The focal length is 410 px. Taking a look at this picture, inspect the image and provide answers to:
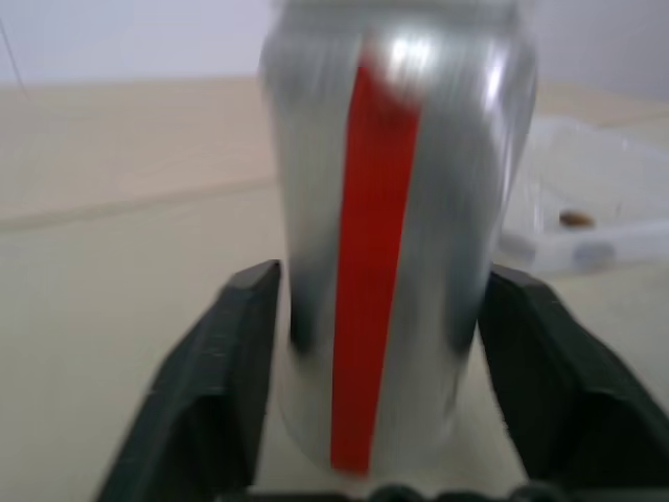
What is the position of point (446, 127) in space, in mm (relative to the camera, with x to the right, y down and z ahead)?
(16, -19, 60)

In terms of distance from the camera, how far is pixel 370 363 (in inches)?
3.00

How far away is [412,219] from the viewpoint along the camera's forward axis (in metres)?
0.065

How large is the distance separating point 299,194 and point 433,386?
4.8cm

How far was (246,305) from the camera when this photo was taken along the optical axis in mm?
75

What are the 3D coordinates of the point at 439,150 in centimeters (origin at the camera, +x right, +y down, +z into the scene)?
(1.5, -1.5, 6.1)

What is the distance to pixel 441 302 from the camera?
7.3cm

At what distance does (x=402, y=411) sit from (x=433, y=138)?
5.6 centimetres

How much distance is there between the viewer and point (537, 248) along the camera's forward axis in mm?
199

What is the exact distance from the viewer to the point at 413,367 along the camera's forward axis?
79 mm

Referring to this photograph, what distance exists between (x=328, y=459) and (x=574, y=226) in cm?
21.4

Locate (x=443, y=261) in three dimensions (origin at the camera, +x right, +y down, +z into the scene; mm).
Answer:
(18, 2, 69)

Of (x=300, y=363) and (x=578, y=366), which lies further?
(x=300, y=363)

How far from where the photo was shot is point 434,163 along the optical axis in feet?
0.202

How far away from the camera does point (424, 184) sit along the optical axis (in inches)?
2.47

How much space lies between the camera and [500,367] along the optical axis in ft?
0.267

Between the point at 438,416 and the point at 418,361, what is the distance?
0.86 inches

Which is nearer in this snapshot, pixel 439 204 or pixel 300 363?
pixel 439 204

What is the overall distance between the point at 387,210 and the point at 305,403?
5.3 centimetres
